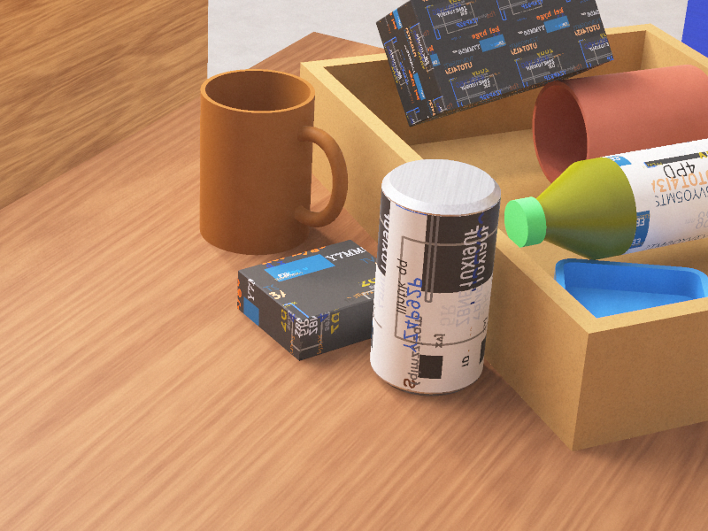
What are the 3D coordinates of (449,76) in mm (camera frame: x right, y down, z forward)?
(63, -125, 1057)

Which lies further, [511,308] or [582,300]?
[582,300]

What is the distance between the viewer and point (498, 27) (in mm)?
1071

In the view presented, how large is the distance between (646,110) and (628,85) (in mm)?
22

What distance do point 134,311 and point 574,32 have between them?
36.0cm

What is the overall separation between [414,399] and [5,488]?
0.770 feet

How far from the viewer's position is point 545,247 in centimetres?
107.2

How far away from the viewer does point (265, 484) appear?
828 millimetres

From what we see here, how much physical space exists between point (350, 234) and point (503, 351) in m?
0.192

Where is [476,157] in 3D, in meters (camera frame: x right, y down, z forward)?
(0.092, -0.081, 1.195)

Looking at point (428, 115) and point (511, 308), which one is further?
point (428, 115)

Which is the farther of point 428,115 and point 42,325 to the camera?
point 428,115

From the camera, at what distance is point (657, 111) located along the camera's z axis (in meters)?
1.110

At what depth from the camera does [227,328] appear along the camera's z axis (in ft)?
3.161

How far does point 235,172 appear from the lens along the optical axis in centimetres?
102.1

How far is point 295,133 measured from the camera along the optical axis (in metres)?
1.017

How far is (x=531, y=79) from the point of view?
107.6 cm
